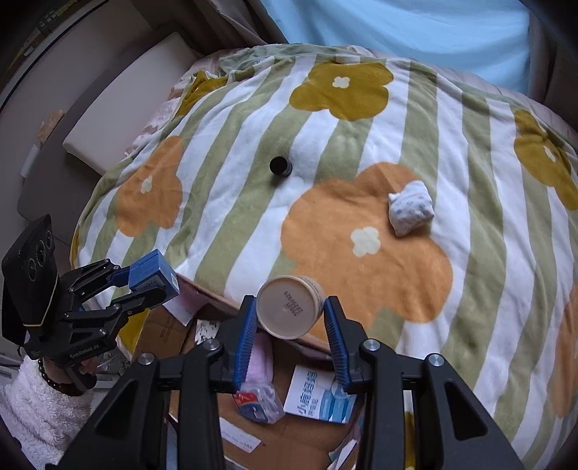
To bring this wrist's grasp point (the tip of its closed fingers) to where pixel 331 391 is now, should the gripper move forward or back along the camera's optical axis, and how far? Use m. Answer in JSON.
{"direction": "forward", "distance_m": 0.095}

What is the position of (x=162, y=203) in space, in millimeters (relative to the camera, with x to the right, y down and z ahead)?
(-303, -104, 465)

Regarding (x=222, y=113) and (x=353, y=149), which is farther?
(x=222, y=113)

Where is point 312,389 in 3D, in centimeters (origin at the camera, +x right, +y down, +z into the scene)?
(2.9, 17.3, 22.8)

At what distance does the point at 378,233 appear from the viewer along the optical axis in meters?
0.301

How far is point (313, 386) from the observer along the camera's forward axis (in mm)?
229

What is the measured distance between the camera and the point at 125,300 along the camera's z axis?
0.469 feet

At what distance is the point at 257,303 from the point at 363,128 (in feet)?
1.283

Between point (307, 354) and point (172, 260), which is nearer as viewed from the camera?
point (307, 354)

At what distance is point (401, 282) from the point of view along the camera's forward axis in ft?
0.864

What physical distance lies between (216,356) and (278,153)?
0.403m

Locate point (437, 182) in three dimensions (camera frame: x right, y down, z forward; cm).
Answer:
(24.1, -10.4, 29.0)

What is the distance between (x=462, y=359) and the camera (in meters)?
0.189

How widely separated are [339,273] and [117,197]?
600 millimetres

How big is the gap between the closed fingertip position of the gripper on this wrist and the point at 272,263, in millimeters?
211

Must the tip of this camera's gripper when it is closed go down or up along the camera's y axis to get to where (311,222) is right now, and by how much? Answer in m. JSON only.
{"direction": "up", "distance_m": 0.074}

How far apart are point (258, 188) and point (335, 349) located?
0.372 meters

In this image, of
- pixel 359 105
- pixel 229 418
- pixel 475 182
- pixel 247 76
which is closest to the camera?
pixel 229 418

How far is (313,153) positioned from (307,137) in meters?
0.042

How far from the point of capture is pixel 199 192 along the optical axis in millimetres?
441

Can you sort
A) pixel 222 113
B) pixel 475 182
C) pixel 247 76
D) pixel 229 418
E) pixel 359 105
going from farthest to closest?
pixel 247 76
pixel 222 113
pixel 359 105
pixel 475 182
pixel 229 418

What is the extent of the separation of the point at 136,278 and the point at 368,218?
1.008 feet

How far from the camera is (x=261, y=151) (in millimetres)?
416

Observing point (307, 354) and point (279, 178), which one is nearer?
point (307, 354)

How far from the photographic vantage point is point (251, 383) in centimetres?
24.1

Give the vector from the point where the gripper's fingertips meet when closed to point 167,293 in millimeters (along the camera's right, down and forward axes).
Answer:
(-107, 4, 41)

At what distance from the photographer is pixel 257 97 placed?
48.9 cm
